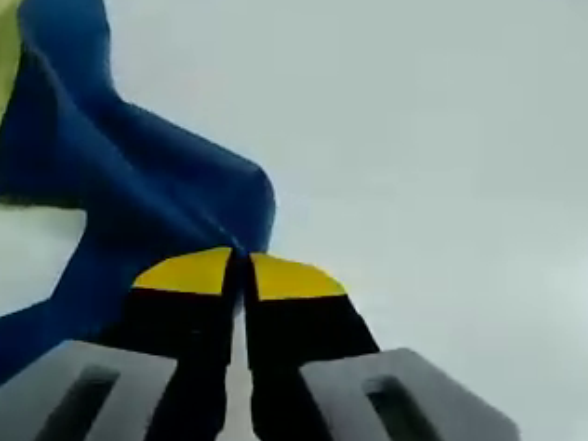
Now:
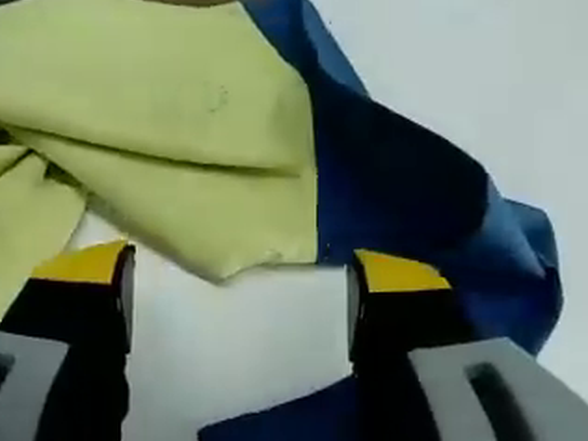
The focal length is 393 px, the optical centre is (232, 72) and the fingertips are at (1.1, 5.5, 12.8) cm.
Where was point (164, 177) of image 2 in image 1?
out of view
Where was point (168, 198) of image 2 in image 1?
out of view
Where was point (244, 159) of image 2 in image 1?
out of view
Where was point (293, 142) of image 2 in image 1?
out of view
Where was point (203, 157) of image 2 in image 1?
out of view
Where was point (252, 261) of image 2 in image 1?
out of view
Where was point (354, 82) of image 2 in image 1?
[80, 7]
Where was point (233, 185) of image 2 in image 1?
out of view
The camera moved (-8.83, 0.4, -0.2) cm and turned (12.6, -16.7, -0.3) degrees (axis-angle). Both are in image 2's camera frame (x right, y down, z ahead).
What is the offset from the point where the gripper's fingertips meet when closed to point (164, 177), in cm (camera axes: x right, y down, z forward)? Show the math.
In image 1: out of view, so can't triangulate
Depth ≈ 16.2 cm
Right of the camera ≈ -2.9 cm
Down from the camera ≈ 4.5 cm
From the fingertips = (right, down, depth) - fingertips = (-2.9, 4.5, 16.2) - (1.1, 5.5, 12.8) = (-4.0, -1.0, 3.4) cm
Between the fingers? no
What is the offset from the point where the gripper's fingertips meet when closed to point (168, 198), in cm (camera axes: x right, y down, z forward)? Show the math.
In image 1: out of view, so can't triangulate
Depth ≈ 15.6 cm
Right of the camera ≈ -2.6 cm
Down from the camera ≈ 5.2 cm
From the fingertips = (right, down, depth) - fingertips = (-2.6, 5.2, 15.6) - (1.1, 5.5, 12.8) = (-3.7, -0.3, 2.8) cm
Between the fingers? no
